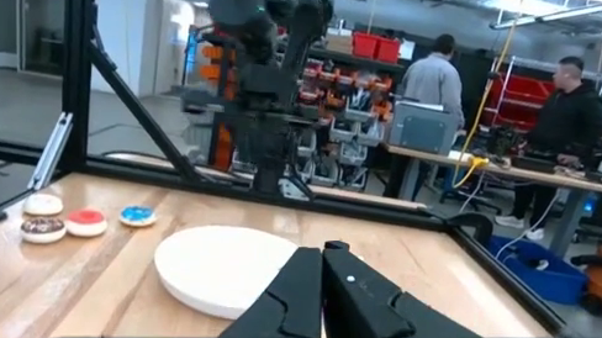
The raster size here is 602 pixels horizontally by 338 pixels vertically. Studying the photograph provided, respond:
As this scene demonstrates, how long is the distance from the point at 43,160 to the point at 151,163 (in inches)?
8.26

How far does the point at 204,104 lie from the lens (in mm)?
502

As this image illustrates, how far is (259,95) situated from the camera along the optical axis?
1.678ft

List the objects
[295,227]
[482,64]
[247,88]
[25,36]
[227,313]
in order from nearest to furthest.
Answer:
[227,313]
[247,88]
[295,227]
[482,64]
[25,36]

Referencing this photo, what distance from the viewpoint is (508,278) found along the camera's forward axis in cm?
60.2

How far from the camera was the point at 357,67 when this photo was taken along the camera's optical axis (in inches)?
88.06

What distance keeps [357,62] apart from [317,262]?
87.56 inches

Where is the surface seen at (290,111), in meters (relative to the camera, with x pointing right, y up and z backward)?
(-0.014, 0.075, -0.529)

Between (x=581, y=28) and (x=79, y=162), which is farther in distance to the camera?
(x=581, y=28)

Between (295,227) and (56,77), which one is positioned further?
(56,77)

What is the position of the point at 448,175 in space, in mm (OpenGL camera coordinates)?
(1115, -55, -3080)

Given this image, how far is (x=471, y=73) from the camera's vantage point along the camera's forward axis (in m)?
3.828

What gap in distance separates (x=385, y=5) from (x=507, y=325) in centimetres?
481.3

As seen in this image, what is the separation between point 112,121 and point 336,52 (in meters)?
2.337

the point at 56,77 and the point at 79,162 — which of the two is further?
the point at 56,77

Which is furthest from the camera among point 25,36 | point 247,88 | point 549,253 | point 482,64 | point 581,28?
point 581,28

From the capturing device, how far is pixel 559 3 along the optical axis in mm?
4705

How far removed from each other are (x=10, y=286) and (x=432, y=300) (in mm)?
480

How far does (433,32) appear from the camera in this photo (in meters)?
4.813

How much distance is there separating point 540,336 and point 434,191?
2871mm

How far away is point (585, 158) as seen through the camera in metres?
3.215

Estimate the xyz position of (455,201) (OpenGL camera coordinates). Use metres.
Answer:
(1.240, -0.266, -3.251)

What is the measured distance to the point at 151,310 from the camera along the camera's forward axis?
0.382m
